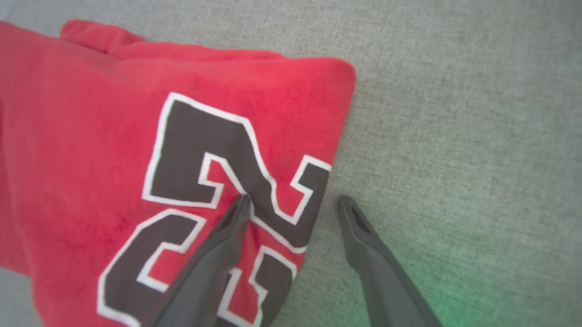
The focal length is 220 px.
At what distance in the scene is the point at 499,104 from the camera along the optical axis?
0.285ft

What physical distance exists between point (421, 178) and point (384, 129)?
0.02 m

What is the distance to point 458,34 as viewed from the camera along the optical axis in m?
0.10

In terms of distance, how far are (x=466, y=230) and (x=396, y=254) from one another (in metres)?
0.03

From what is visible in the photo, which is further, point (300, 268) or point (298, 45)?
point (298, 45)

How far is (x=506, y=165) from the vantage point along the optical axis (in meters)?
0.08

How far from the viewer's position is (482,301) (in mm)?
75

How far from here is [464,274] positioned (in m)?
0.08

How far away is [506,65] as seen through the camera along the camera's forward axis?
9.0cm

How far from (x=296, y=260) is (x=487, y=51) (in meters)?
0.12

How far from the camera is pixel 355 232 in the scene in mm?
77

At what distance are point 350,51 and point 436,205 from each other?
0.08m

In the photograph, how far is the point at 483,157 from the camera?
8.4 centimetres

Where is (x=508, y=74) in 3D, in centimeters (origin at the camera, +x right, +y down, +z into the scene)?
(9.1, -3.7, 8.9)

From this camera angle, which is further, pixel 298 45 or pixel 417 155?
pixel 298 45

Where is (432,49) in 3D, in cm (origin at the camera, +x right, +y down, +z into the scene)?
(6.5, -5.1, 9.9)

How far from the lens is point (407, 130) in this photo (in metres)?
0.09

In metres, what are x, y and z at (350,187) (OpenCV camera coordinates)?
(0.025, 0.010, 0.094)

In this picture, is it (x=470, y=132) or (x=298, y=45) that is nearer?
(x=470, y=132)

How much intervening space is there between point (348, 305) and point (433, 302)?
30mm

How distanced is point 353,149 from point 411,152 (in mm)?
23
